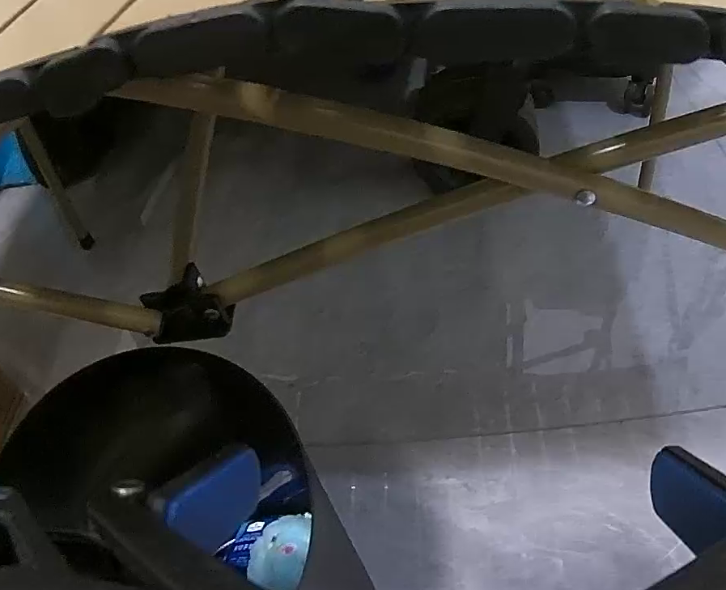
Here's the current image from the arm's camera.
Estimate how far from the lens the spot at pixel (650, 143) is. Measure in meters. Around 0.225 m.
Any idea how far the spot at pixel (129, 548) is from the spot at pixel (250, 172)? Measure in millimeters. Close to 902 mm.
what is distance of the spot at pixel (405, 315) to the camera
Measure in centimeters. Roughly 69.9 cm.
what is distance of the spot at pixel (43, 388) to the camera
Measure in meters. The camera is 0.714 m from the spot at pixel (43, 388).
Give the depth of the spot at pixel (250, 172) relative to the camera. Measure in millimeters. 933 mm.
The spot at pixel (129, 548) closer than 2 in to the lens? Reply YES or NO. NO
